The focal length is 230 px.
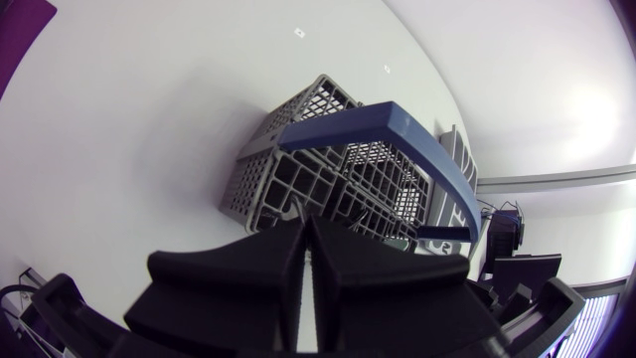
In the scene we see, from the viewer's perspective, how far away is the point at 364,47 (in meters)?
0.427

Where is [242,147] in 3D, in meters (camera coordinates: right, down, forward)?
(-0.079, -0.018, 0.263)

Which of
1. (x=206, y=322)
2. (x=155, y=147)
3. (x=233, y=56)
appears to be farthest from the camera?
(x=233, y=56)

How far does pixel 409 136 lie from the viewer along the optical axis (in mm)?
97

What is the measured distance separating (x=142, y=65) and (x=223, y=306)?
0.284 m

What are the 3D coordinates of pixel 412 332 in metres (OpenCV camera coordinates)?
(0.019, 0.030, 0.028)

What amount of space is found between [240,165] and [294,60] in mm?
192

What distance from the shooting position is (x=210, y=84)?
0.814 feet

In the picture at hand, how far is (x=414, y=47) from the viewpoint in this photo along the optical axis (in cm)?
58.6

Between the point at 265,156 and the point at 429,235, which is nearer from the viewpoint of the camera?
the point at 265,156

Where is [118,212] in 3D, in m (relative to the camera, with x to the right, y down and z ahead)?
(-0.206, 0.054, 0.175)

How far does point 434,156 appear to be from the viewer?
104mm

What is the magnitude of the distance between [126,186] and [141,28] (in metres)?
0.201

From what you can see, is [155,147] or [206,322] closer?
[206,322]

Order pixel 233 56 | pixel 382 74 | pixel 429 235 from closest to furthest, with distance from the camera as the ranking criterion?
pixel 429 235 → pixel 233 56 → pixel 382 74

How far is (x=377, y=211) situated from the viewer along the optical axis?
0.218m

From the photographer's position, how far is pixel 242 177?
0.669ft

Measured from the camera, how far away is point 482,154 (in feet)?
3.185

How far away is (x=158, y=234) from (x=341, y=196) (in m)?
0.201

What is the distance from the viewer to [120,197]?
179mm

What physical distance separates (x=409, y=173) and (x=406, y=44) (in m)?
0.491

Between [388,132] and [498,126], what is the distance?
1.070 m

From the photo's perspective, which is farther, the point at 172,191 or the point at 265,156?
the point at 172,191
